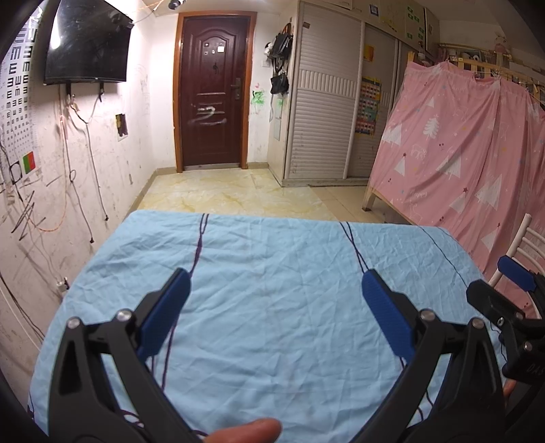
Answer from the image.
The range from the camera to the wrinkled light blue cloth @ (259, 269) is 0.220m.
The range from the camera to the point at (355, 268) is 0.232m.
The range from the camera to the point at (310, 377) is 0.123m.
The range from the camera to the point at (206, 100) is 2.078m.
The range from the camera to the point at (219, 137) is 2.352m.
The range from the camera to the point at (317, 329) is 0.163m.
